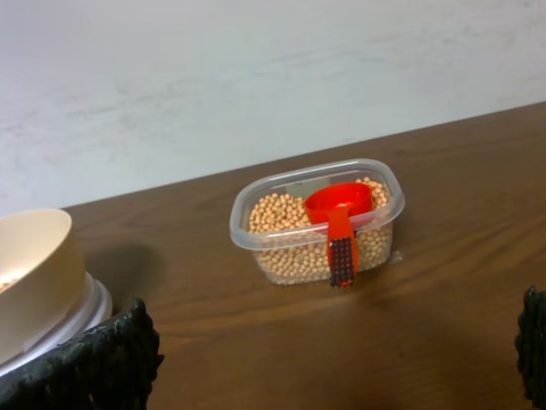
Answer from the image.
| gripper advance to level with the bowl @ (25, 255) | 23.5cm |
| fingertip-to-bowl @ (25, 255) lateral offset | Left 30.3cm |
